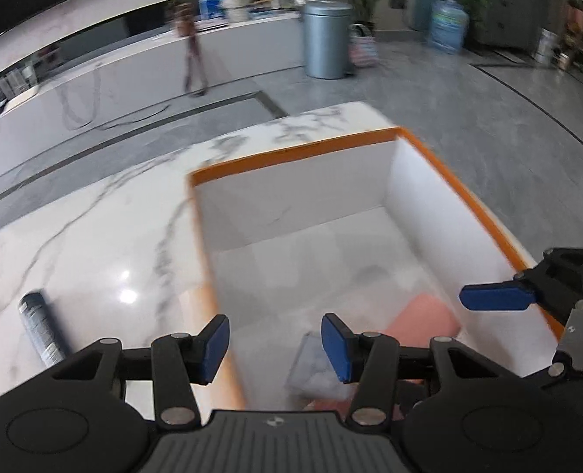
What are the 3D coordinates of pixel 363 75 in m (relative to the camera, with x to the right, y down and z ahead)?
(0.385, -0.846, 1.540)

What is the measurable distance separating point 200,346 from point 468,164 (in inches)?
48.10

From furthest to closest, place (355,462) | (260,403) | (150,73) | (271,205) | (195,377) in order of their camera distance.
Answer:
1. (150,73)
2. (271,205)
3. (260,403)
4. (195,377)
5. (355,462)

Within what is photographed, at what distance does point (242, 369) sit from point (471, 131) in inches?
54.43

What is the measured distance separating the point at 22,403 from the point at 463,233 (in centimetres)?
29.4

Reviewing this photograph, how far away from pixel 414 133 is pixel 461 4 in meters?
1.628

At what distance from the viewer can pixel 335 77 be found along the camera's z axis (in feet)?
4.936

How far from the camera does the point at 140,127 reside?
1.293 meters

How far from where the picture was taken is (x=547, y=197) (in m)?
0.961

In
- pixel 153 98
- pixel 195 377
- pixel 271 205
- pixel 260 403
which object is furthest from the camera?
pixel 153 98

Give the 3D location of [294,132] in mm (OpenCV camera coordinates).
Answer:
(5, -162, 488)

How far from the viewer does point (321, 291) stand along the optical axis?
0.311 m

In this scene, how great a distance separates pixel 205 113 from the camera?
132.8 centimetres

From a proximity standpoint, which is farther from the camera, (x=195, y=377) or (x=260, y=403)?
(x=260, y=403)

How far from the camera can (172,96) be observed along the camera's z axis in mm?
1427

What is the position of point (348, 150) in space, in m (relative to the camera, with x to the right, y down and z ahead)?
(0.053, -0.080, 0.293)

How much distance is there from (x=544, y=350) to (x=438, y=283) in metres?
0.142

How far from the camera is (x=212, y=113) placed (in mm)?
1319

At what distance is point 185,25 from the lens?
1227 mm

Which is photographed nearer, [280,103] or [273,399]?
[273,399]

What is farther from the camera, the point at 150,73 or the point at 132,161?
the point at 150,73

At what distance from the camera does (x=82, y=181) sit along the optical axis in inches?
42.75

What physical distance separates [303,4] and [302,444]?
173.0 centimetres
